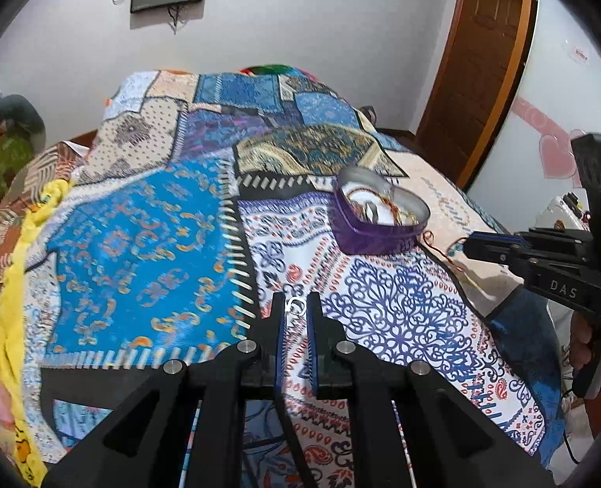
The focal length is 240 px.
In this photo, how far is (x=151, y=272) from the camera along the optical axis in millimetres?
157

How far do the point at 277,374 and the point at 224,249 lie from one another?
0.454 ft

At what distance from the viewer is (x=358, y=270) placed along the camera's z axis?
0.19 metres

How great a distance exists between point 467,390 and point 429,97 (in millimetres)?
2336

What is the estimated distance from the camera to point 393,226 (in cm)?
18.1

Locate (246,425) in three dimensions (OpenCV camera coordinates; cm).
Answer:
(-3.2, 10.7, 11.0)

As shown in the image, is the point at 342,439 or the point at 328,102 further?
the point at 328,102

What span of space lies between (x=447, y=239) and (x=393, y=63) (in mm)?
1900

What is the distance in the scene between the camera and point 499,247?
13.2cm

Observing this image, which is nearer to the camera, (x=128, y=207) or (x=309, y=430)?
(x=309, y=430)

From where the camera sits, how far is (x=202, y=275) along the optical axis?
0.17m

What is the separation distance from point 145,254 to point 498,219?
4.543ft

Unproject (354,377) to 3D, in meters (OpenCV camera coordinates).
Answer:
(0.016, 0.040, 0.063)

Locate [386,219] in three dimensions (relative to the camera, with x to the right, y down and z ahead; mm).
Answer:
(77, -22, 206)

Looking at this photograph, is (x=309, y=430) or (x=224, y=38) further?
(x=224, y=38)

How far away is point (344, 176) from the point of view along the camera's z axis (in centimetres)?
23.7

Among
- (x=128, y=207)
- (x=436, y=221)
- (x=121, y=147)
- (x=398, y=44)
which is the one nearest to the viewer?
(x=128, y=207)

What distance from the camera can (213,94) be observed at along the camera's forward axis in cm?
56.3

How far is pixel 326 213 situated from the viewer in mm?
231

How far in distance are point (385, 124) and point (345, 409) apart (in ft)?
7.36

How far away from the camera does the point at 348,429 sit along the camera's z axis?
106 mm

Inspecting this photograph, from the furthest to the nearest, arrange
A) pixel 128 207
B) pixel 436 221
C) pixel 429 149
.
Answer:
pixel 429 149 > pixel 436 221 > pixel 128 207

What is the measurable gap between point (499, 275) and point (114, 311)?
351 millimetres
